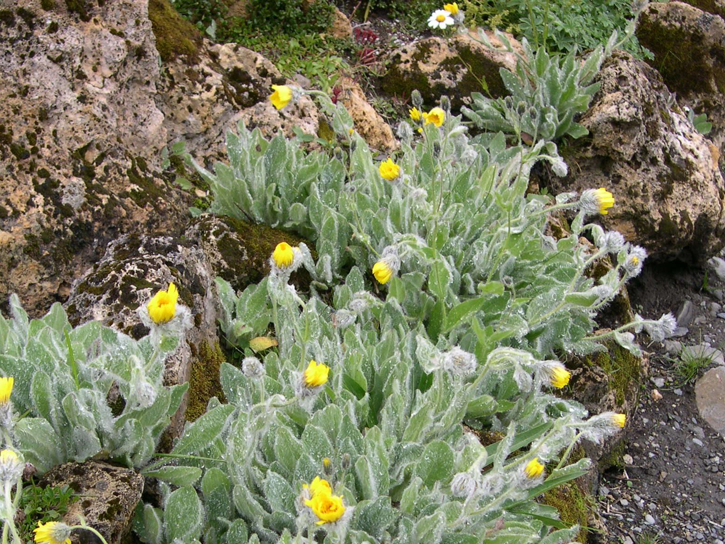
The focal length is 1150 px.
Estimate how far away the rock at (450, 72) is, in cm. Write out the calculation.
Endpoints: (381, 80), (514, 62)
Actual size ≈ 21.5 cm
Size in pixels = √((514 − 381)² + (80 − 62)²) = 134 px
Distance = focal length × actual size / size in pixels = 1150 × 21.5 / 134 = 184.5 cm
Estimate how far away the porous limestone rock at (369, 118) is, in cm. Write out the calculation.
Endpoints: (337, 80), (390, 151)
Actual size ≈ 13.0 cm
Size in pixels = √((390 − 337)² + (151 − 80)²) = 89 px
Distance = focal length × actual size / size in pixels = 1150 × 13.0 / 89 = 168.0 cm
